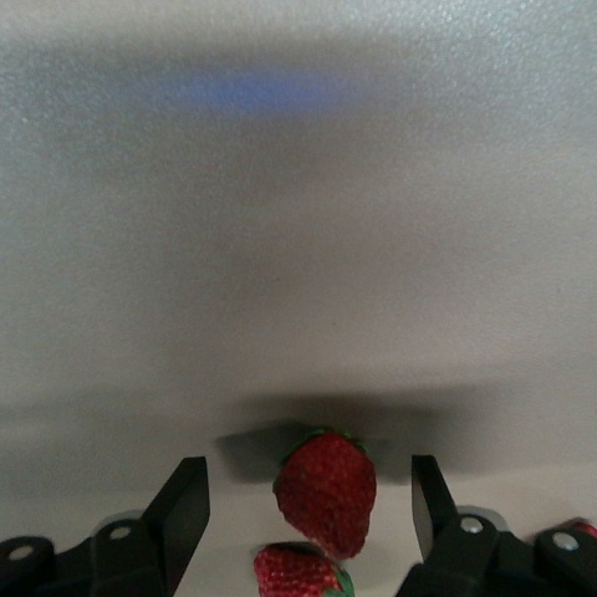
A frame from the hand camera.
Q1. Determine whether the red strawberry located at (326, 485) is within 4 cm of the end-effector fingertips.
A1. yes

